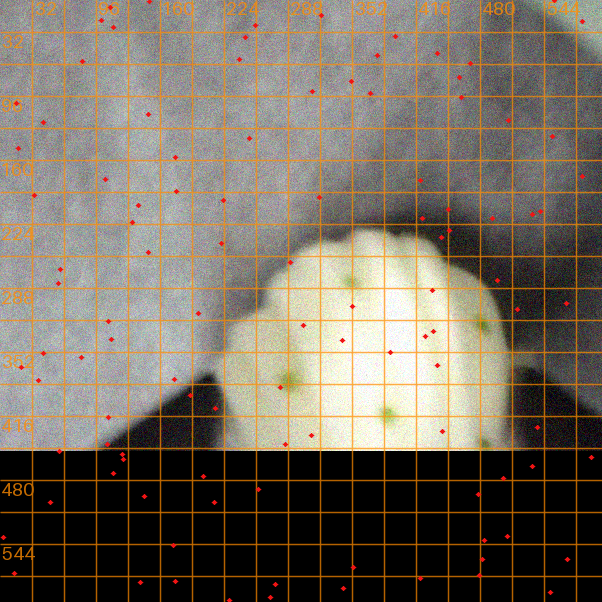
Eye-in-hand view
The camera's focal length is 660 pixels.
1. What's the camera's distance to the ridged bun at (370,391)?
approx. 10.1 cm
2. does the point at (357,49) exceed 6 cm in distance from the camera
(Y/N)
Y
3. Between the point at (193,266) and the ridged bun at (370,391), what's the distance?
approx. 4.9 cm
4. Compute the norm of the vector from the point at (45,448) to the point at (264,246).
approx. 6.4 cm
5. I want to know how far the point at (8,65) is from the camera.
approx. 13.6 cm
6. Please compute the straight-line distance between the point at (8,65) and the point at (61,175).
approx. 2.3 cm
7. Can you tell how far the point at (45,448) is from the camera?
approx. 14.5 cm
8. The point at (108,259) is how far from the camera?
approx. 13.8 cm
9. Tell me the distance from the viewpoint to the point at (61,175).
approx. 13.7 cm
